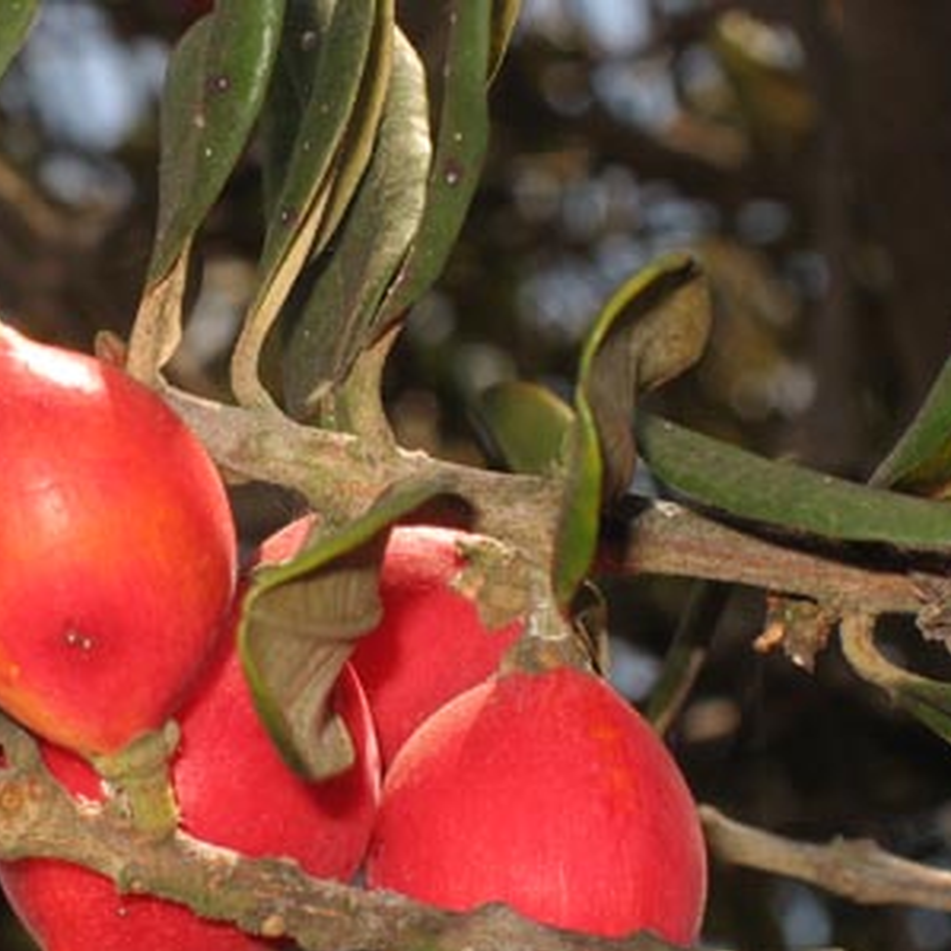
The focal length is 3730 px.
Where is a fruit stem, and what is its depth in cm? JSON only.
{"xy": [144, 780], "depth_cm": 26.4}
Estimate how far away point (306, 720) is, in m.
0.26
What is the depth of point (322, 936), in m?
0.27
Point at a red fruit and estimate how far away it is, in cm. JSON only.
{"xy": [542, 857], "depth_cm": 27.8}
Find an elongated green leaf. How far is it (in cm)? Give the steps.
Pixel: (364, 246)
Edge pixels: (303, 415), (421, 62)
Size in the image = sqrt((421 - 303)^2 + (415 - 62)^2) = 372 px
Real size ≈ 3.1 cm
Distance = focal length * real size / size in the image = 3730 * 3.1 / 372 = 31.1 cm
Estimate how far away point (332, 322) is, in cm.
30.9
